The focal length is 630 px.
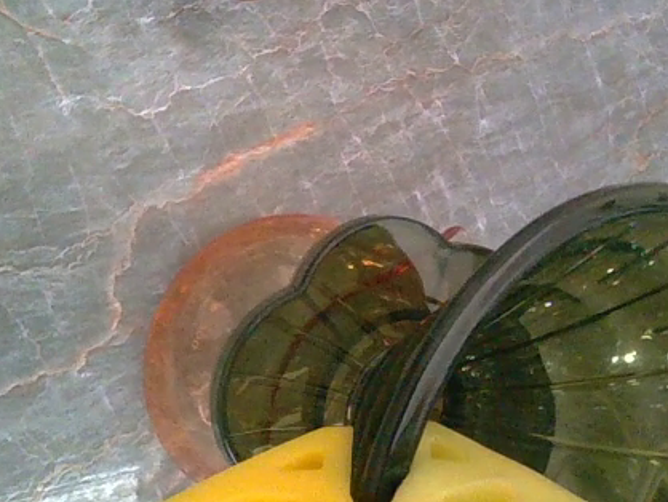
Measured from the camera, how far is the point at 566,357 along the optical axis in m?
0.135

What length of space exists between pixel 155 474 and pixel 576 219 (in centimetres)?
19.0

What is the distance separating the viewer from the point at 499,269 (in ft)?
0.255

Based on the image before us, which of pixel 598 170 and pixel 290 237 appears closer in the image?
pixel 290 237

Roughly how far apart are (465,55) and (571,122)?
0.228 feet

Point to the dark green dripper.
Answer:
(633, 370)

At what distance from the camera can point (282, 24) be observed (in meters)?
0.237

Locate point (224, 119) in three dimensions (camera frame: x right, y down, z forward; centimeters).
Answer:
(-4.0, -4.8, 23.0)

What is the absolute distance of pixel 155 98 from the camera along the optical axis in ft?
0.720

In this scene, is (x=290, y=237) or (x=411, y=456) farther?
(x=290, y=237)

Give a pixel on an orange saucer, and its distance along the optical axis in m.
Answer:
[186,336], 0.226 m

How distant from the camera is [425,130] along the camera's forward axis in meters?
0.267

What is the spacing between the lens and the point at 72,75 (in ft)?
0.683

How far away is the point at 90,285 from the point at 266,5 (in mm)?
119

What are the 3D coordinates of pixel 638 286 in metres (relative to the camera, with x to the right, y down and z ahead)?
(0.059, 0.007, 0.119)

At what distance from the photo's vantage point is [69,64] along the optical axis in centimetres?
20.7

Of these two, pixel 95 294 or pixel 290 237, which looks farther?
pixel 290 237

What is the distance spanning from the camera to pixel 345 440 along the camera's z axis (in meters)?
0.085

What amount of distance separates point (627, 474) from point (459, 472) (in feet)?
0.260
